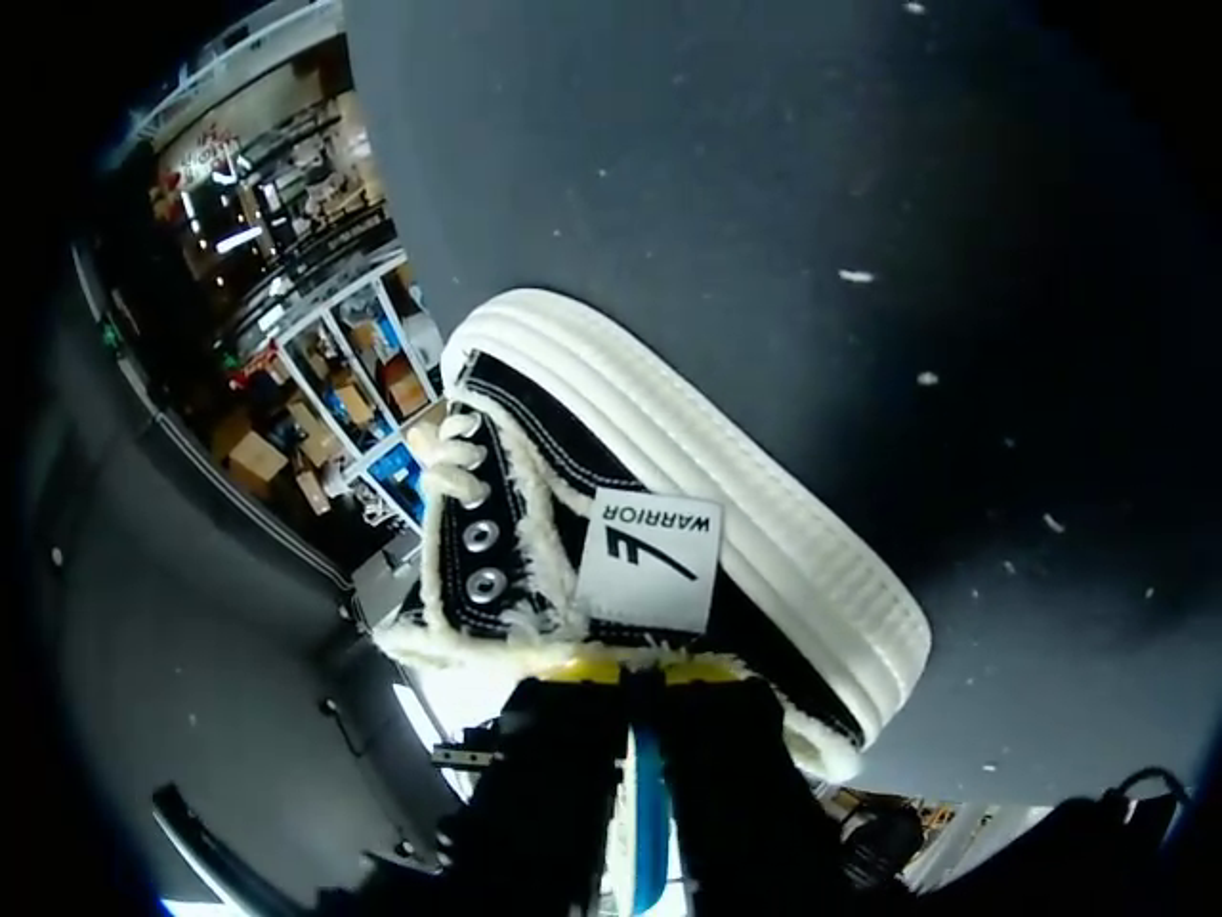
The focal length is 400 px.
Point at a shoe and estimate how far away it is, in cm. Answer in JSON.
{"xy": [566, 409], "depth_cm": 12.7}
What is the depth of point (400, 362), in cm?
242.3
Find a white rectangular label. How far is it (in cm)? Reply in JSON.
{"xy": [646, 574], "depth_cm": 10.3}
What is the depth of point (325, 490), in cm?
248.6
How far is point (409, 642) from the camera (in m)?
0.10
